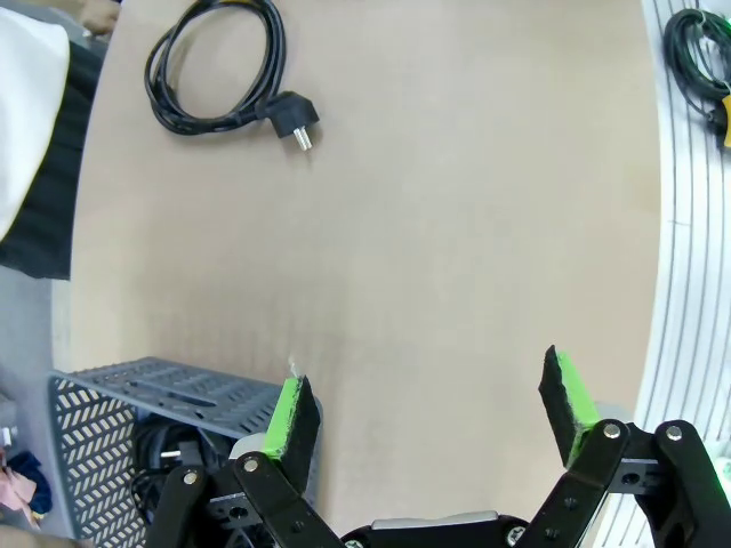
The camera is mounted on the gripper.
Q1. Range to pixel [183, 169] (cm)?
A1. 36.3 cm.

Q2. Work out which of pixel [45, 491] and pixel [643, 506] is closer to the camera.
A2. Pixel [643, 506].

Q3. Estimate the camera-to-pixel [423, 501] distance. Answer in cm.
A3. 33.8 cm.

